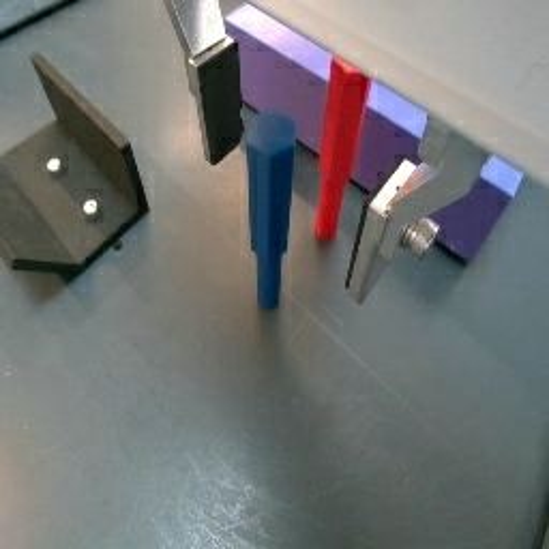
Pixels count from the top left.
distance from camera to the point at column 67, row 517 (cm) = 16
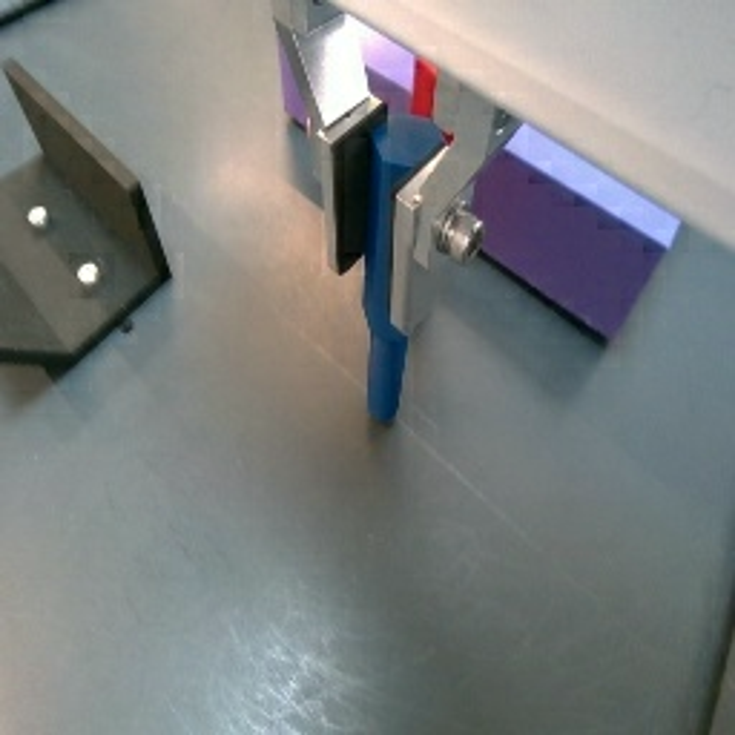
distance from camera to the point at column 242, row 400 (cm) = 21
